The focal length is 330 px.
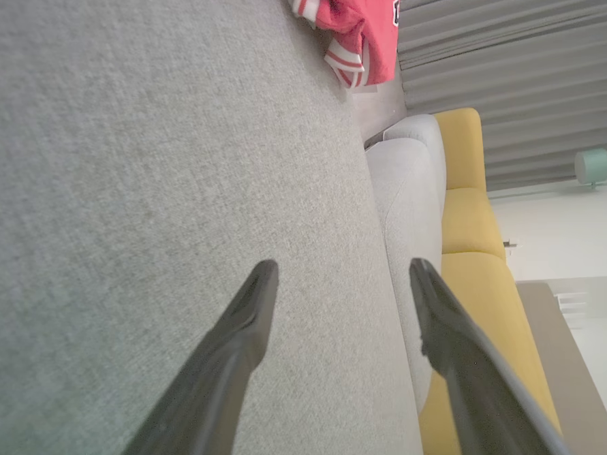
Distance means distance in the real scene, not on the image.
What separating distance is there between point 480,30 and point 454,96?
0.612 metres

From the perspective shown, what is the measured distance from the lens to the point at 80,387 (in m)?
0.102

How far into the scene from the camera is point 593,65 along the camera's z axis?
2750 mm

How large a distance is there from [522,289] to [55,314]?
7.002 feet

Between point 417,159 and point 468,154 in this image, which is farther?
point 468,154

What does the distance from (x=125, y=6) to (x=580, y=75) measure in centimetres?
400.4

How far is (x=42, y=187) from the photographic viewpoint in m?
0.100

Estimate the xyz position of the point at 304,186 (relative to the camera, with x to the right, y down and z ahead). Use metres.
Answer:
(0.001, -0.026, 0.220)

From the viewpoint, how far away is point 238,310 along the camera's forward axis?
0.086m

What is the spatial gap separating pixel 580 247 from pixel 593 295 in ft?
1.426

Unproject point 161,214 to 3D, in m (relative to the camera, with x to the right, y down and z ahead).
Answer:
(-0.052, -0.005, 0.129)

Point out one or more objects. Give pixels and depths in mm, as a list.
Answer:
- grey pleated curtain (519, 71): 2998 mm

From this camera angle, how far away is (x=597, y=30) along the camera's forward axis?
265.8 cm

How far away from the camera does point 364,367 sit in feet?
0.893

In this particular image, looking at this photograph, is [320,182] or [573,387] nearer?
[320,182]

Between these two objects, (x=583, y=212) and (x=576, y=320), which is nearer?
(x=576, y=320)

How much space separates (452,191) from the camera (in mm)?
2629

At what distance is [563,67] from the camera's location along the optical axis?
2.849 metres
